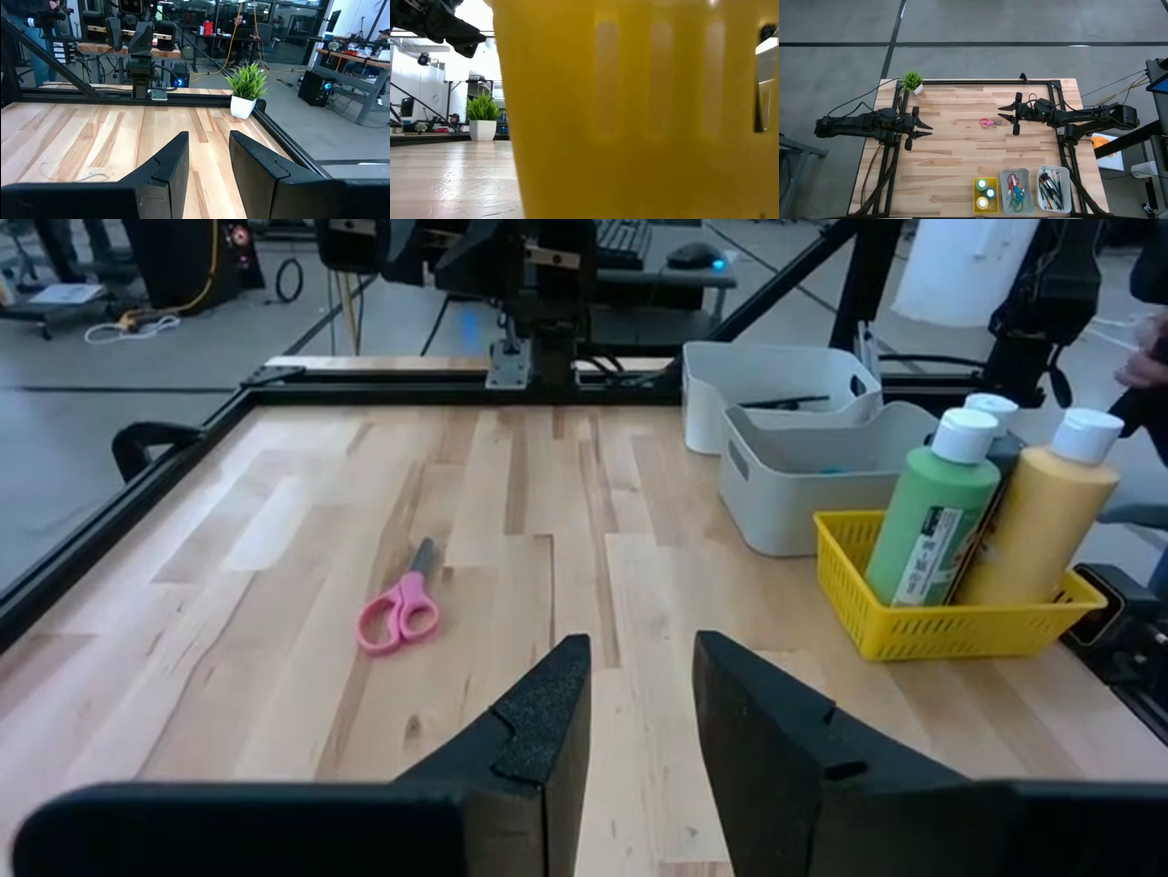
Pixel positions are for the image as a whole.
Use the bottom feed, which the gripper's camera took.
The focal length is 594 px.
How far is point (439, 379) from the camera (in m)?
0.765
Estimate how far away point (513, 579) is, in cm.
46.3
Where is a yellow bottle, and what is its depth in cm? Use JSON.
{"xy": [1037, 519], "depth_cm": 34.4}
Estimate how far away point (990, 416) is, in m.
0.321
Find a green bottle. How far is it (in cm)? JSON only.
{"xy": [931, 509], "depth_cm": 33.3}
